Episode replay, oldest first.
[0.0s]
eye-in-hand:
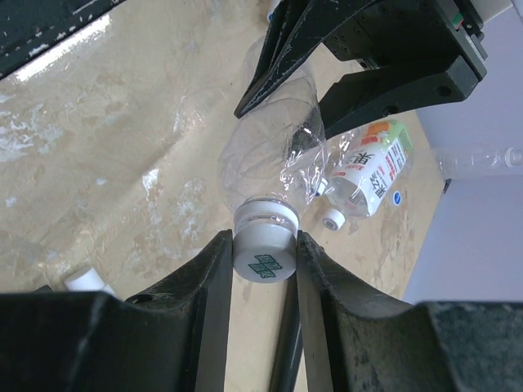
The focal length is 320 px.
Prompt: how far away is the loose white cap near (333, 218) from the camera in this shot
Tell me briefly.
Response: Estimated at 18.0 inches.

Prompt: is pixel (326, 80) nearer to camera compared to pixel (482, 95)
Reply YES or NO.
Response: YES

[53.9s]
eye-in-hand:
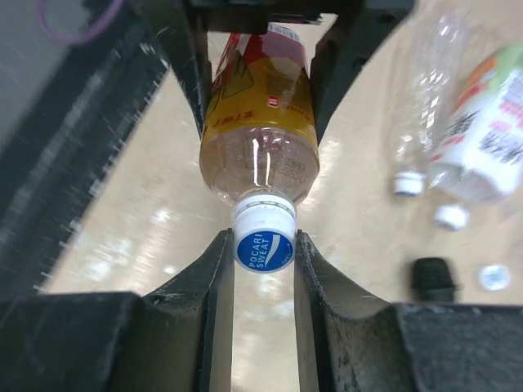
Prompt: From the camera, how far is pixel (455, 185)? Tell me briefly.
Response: That's 14.4 inches.

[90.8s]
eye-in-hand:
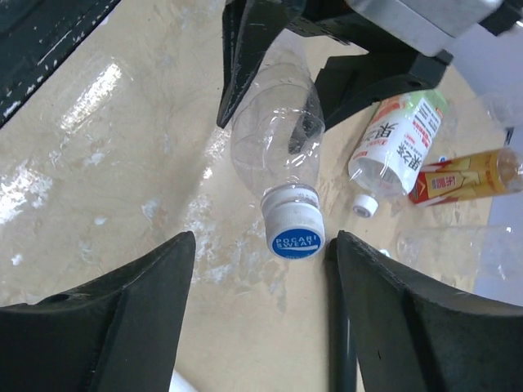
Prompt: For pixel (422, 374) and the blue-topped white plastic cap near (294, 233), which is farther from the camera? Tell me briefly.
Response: I'd go with the blue-topped white plastic cap near (294, 233).

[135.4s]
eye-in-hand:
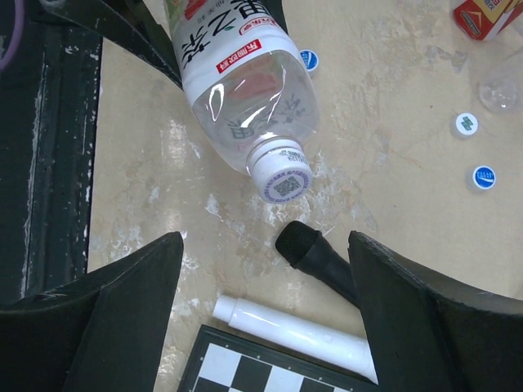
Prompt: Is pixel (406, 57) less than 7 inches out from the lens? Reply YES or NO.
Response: NO

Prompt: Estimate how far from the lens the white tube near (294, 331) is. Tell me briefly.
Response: The white tube near (294, 331) sits about 13.3 inches away.

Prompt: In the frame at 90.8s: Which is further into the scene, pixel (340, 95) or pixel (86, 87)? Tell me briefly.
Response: Pixel (86, 87) is further away.

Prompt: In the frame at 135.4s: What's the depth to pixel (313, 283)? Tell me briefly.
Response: 14.7 inches.

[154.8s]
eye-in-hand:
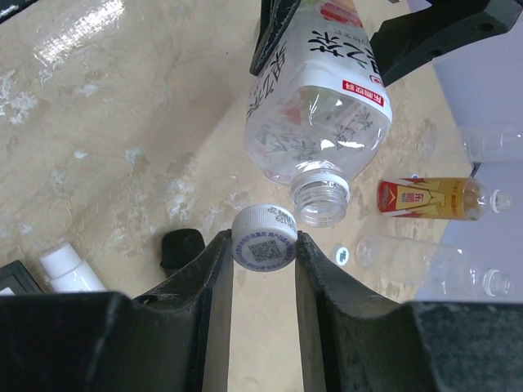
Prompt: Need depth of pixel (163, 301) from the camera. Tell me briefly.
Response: Approximately 2.8 inches.

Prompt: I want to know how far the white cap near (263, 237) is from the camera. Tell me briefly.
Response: Close to 5.2 inches.

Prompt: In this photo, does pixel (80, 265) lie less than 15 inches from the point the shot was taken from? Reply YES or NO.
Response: YES

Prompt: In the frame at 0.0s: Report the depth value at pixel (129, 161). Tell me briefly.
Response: Pixel (129, 161) sits about 12.6 inches away.

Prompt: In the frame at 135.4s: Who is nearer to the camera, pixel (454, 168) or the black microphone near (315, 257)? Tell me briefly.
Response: the black microphone near (315, 257)

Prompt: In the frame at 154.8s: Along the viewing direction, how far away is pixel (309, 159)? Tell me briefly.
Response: About 6.7 inches.

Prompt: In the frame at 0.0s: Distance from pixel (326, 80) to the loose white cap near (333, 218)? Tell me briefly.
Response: It's about 9.1 inches.

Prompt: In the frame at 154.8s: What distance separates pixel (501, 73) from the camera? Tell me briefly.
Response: It's roughly 25.0 inches from the lens.

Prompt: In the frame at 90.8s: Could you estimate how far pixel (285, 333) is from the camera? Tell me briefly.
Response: Maybe 15.2 inches.

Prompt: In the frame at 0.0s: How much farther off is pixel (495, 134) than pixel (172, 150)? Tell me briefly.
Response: Just about 15.2 inches.

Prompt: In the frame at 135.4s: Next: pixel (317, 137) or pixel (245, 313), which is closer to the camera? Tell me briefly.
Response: That's pixel (245, 313).

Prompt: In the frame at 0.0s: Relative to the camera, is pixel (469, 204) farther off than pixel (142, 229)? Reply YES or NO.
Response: YES

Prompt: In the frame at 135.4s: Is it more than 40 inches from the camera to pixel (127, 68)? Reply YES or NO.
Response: NO

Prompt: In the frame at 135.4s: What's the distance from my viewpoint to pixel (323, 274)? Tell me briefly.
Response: Roughly 13.3 inches from the viewpoint.

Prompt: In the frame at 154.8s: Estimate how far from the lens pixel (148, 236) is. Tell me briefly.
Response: It's about 13.0 inches away.

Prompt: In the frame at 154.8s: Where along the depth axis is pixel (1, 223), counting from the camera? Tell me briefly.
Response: I'd estimate 10.2 inches.

